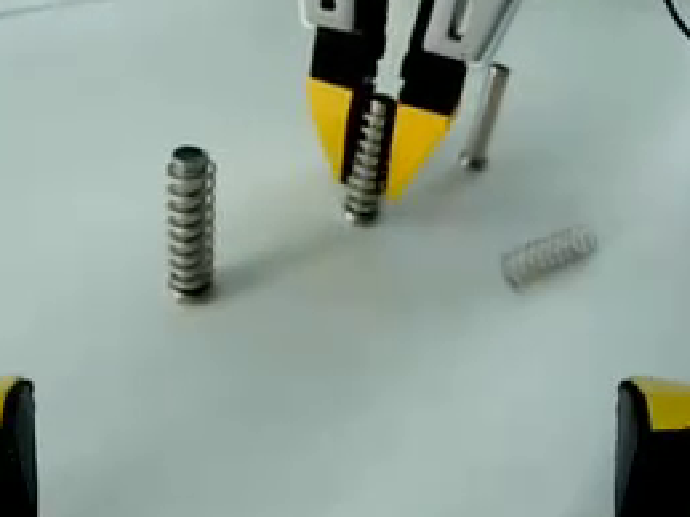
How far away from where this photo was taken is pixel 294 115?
0.318m

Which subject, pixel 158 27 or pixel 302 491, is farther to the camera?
pixel 158 27

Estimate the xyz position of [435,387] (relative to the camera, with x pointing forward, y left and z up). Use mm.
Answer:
(188, -31, -45)

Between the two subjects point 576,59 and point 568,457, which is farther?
point 576,59

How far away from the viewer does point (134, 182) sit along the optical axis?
246 millimetres

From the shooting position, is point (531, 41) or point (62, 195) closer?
point (62, 195)

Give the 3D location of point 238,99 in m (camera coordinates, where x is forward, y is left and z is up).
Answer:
(0.324, 0.064, 0.094)

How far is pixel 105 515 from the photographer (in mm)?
133

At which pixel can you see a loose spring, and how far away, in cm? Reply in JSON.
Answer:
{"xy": [550, 251], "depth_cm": 23.8}

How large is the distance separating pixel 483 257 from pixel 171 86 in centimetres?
21.3

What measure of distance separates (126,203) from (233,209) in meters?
0.048

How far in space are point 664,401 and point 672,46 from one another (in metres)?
0.761

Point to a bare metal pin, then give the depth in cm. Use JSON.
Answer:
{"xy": [483, 118], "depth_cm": 28.5}

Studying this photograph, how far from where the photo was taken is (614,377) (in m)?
0.199

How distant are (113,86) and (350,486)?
10.77 inches

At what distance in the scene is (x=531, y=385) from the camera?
0.193 metres

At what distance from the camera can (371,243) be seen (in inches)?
9.54

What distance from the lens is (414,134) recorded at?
0.212 metres

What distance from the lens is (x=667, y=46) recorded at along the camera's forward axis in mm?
651
